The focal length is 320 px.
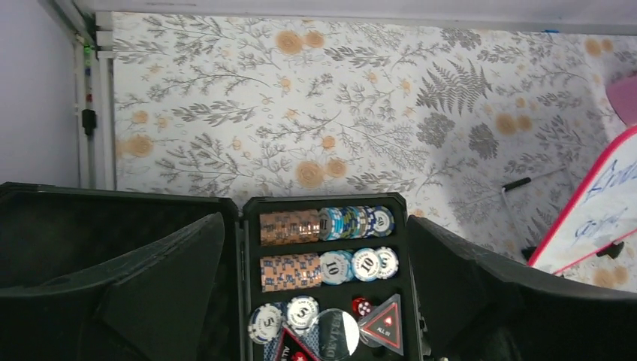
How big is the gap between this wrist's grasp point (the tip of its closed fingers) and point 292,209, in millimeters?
235

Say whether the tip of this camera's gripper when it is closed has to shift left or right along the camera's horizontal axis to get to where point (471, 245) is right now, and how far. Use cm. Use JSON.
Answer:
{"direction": "right", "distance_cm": 5.1}

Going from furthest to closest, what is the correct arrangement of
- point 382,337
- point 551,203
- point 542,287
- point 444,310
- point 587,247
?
point 551,203, point 587,247, point 382,337, point 444,310, point 542,287

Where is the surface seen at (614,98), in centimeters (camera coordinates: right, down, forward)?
(56.7, -16.4, 61.6)

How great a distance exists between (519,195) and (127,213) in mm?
560

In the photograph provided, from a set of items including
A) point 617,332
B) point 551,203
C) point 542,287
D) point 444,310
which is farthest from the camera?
point 551,203

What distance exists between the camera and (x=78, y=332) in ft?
0.197

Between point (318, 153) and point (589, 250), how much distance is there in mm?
440

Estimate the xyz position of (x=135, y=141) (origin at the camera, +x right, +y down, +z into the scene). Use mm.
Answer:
(-235, -54, 408)

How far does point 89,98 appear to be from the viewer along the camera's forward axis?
0.416 meters

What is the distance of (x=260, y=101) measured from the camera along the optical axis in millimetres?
456

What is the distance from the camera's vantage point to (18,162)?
11.64 inches

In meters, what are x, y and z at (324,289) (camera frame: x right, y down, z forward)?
(0.005, 0.124, 0.380)

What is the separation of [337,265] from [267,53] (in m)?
0.316

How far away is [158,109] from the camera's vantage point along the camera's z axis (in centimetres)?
42.2

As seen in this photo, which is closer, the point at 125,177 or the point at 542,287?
the point at 542,287

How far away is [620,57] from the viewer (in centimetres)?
64.8

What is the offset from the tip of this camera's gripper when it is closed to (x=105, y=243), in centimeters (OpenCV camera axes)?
(-17.2, 2.9, 11.1)

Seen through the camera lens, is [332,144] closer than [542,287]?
No

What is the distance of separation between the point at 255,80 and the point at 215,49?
69 mm

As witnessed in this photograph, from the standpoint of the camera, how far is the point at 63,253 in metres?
0.239

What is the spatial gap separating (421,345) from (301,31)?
0.467 meters

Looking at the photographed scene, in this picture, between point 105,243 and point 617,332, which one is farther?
point 105,243

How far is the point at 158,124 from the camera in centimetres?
41.9

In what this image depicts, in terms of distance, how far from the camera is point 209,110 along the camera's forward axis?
1.434 feet

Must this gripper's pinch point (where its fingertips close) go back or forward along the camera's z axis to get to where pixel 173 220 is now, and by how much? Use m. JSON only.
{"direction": "forward", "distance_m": 0.161}

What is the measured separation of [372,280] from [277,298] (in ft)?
0.386
